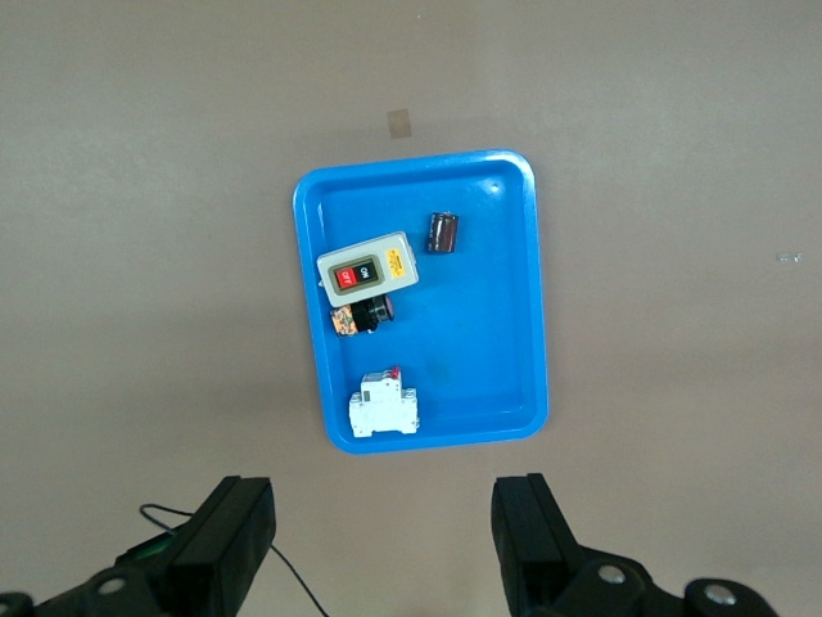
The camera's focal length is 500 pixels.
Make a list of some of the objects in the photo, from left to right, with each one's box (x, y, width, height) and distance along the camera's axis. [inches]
blue plastic tray: [293, 150, 255, 304]; 23.5 in
white circuit breaker: [349, 366, 70, 71]; 22.6 in
black cylindrical capacitor: [428, 213, 31, 40]; 21.5 in

